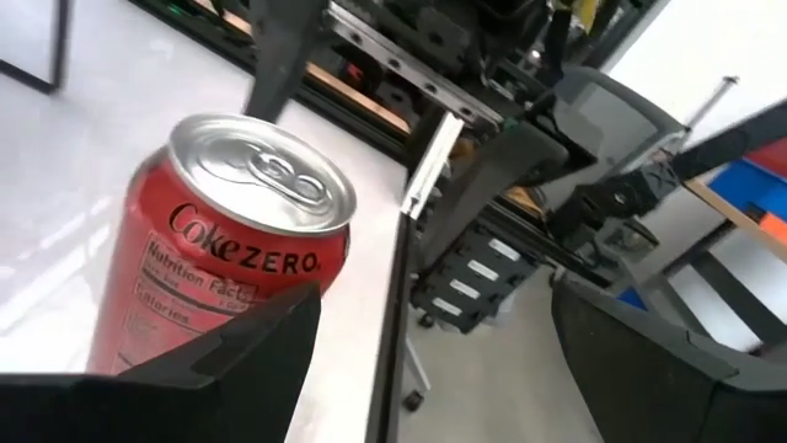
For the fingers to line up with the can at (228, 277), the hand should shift 49mm to the left.
